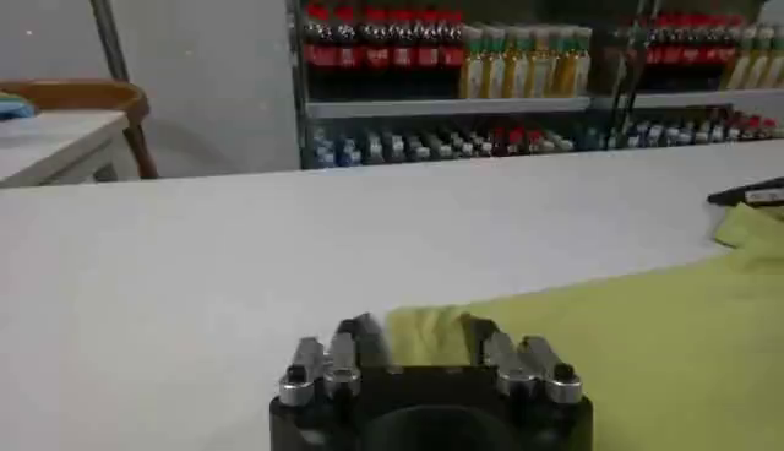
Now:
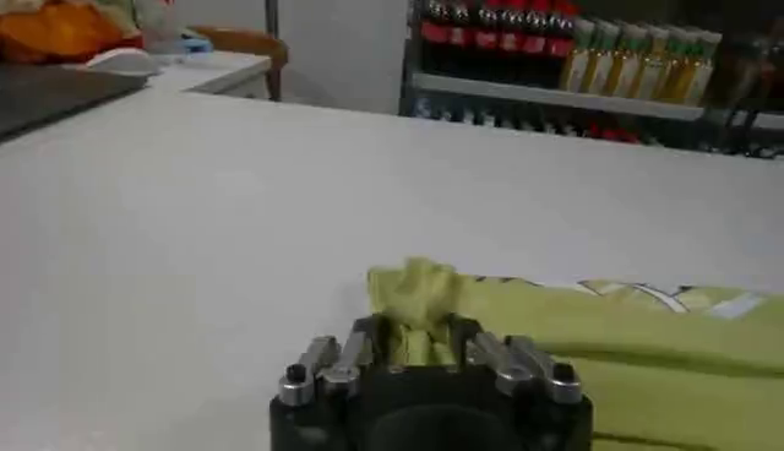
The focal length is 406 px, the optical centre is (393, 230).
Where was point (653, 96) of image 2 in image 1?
[545, 92]
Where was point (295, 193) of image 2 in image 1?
[239, 360]
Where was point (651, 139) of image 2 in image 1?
[549, 132]
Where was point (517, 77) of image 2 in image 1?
[416, 92]
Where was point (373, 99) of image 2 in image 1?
[259, 137]
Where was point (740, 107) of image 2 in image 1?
[621, 92]
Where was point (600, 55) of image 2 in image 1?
[492, 60]
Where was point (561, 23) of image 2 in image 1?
[450, 32]
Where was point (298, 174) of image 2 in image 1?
[229, 314]
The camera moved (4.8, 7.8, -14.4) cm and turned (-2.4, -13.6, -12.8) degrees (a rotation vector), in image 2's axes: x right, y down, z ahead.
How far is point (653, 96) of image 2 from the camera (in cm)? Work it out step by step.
Same point in image 1: (545, 92)
Lens distortion: small
Without the rotation = (545, 92) rotated by (2.4, 13.6, 12.8) degrees = (706, 107)
Disparity in x = 706 - 653 = 53 px
Pixels from centre = 706 - 393 = 313 px
Depth = (focal length * move right - pixels from centre * move ahead) / disparity = (406 * 4.8 - 313 * (-14.4)) / 53 = (1948.8 - (-4507.2)) / 53 = 6456 / 53 = 121.8 cm
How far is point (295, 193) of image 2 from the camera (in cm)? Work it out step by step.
Same point in image 1: (239, 360)
Lens distortion: small
Without the rotation = (239, 360) rotated by (2.4, 13.6, 12.8) degrees = (321, 310)
Disparity in y = 310 - 193 = 117 px
Pixels from centre = 310 - 230 = 80 px
Depth = (focal length * move down - pixels from centre * move ahead) / disparity = (406 * 7.8 - 80 * (-14.4)) / 117 = (3166.8 - (-1152)) / 117 = 4318.8 / 117 = 36.9 cm
